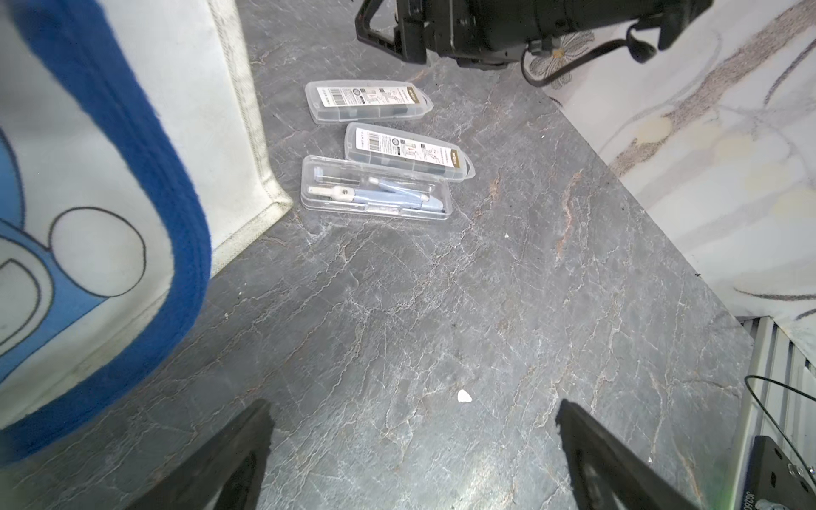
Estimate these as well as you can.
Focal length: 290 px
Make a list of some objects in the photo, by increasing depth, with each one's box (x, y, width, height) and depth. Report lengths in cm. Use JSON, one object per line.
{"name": "clear plastic case", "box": [300, 156, 152, 64], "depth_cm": 24.4}
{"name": "clear plastic case", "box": [345, 122, 130, 59], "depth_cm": 26.9}
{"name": "clear plastic case", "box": [305, 80, 128, 44], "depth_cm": 27.2}

